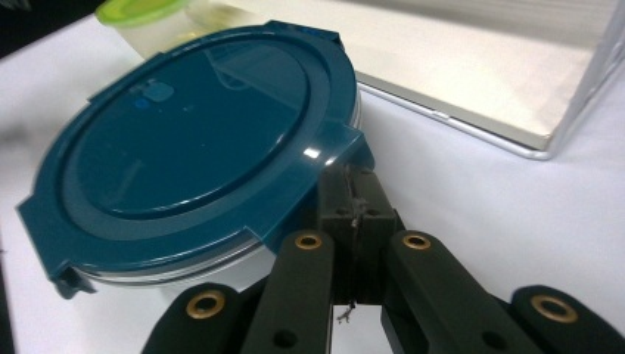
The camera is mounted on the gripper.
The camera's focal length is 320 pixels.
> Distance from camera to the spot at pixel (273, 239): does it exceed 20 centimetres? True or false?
false
